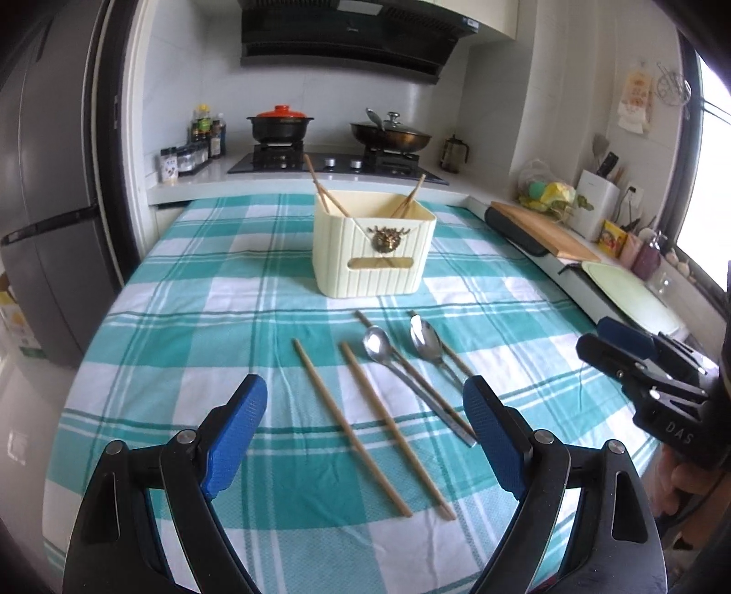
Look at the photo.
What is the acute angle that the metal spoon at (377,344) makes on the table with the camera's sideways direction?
47°
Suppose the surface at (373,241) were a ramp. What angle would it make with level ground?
88°
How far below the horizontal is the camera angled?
36°
